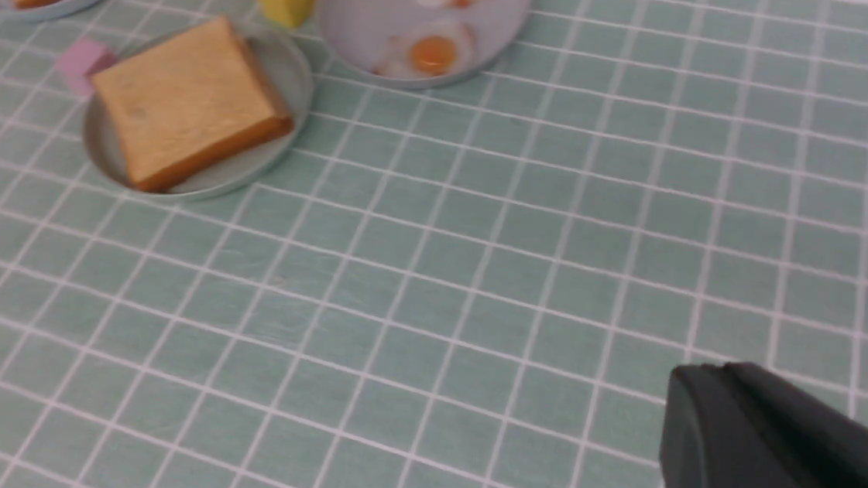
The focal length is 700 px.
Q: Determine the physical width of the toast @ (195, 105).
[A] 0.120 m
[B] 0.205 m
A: A
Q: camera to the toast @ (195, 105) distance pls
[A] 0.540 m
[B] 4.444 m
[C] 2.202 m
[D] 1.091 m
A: A
